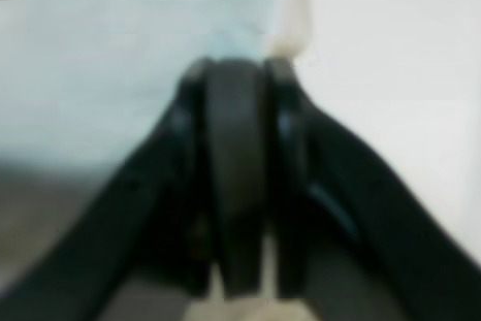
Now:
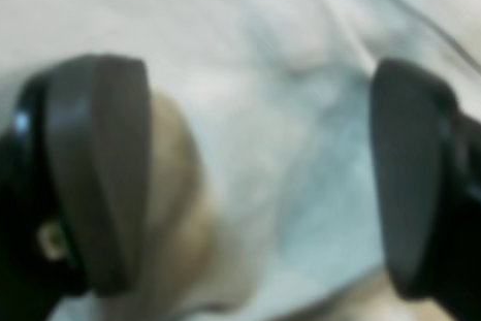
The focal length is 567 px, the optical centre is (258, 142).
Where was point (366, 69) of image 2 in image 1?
out of view
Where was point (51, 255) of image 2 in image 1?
on the gripper
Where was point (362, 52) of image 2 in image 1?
out of view
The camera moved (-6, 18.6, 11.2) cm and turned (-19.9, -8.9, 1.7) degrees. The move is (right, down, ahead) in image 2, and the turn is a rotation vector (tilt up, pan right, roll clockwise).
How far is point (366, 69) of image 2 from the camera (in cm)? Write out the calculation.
Match in image 1: out of view, so can't triangulate
Depth by eye ≈ 11.2 cm
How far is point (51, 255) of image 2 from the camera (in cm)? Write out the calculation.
Match in image 1: it moves with the camera, so can't triangulate
Depth by eye ≈ 8.6 cm
